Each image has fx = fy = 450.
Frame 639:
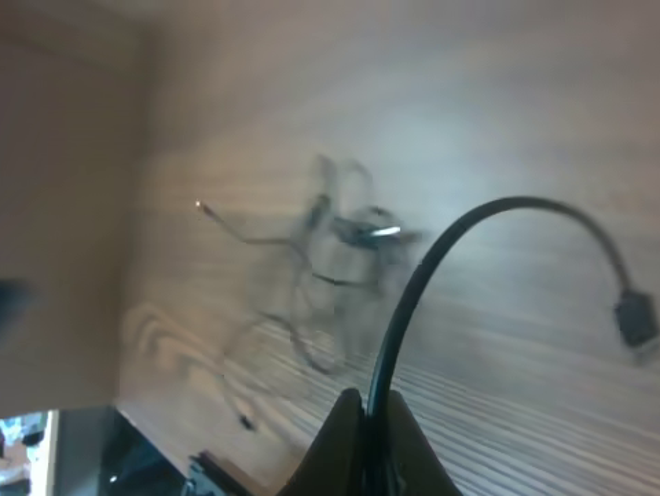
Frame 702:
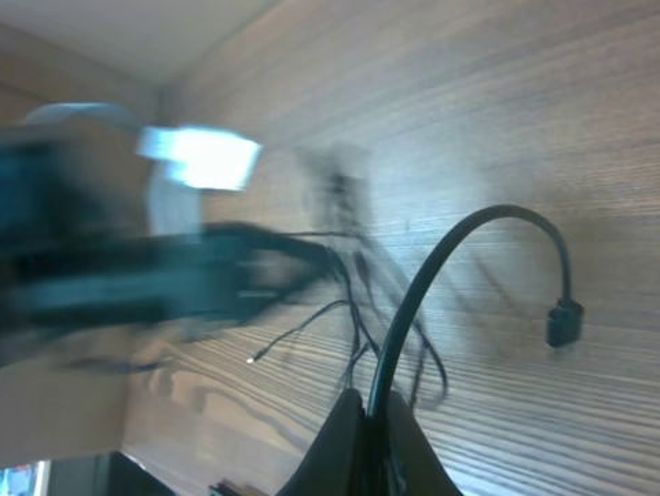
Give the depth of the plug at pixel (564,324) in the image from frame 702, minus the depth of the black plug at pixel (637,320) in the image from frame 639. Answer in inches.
3.0
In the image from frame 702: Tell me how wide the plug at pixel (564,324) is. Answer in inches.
1.0
